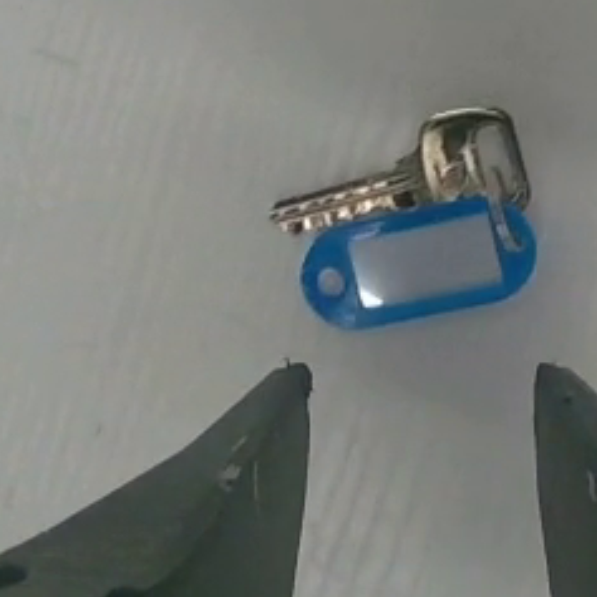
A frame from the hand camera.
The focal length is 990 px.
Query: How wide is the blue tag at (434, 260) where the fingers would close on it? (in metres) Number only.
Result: 0.022
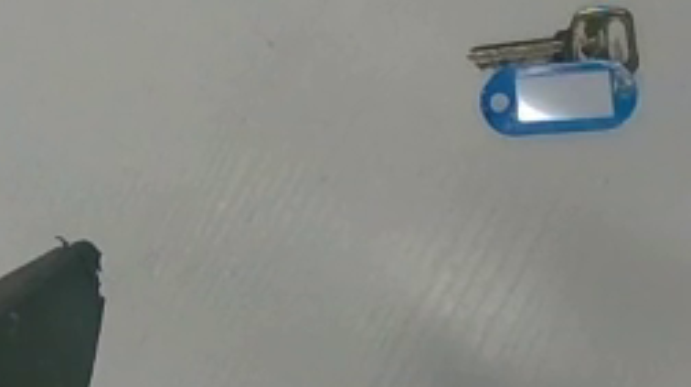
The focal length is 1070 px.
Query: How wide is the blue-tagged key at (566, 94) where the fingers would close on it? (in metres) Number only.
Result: 0.022
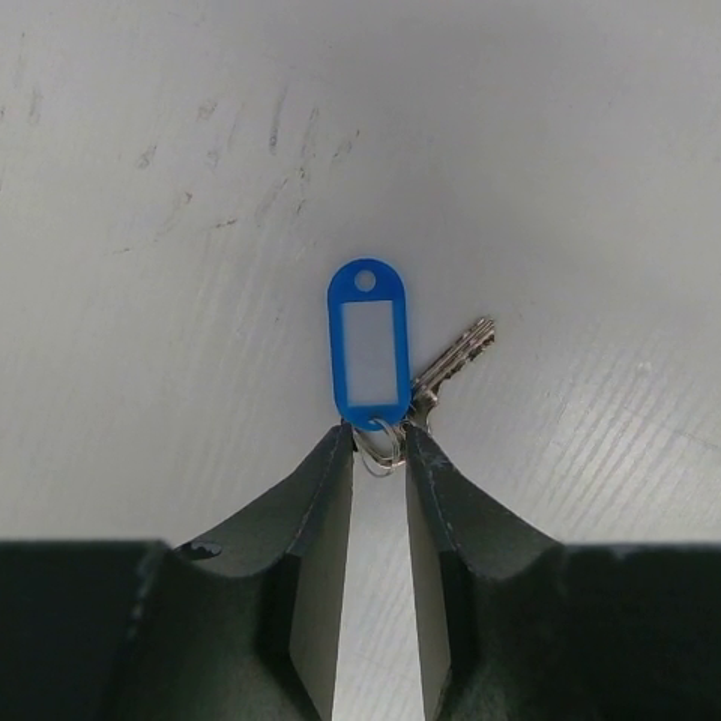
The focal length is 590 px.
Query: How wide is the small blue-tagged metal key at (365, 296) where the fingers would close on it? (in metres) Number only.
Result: 0.021
